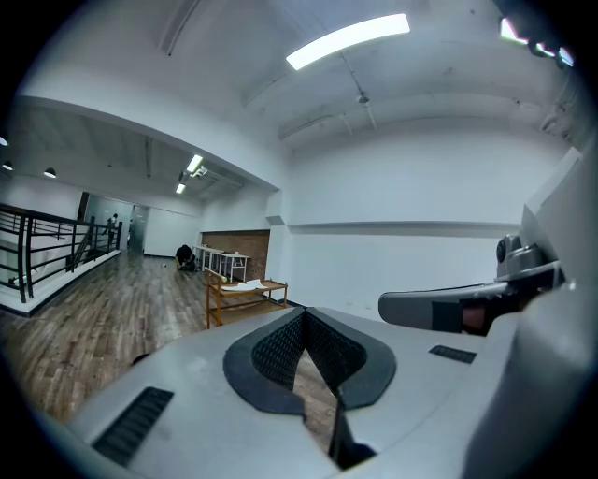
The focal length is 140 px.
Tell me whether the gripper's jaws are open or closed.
The gripper is open, with a gap between its jaws.

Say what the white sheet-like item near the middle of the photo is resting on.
an orange-brown wooden cart or table

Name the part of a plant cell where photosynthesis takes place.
the chloroplast

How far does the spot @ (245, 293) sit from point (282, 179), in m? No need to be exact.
My estimate is 2.2 meters.

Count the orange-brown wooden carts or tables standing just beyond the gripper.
There is one orange-brown wooden cart or table.

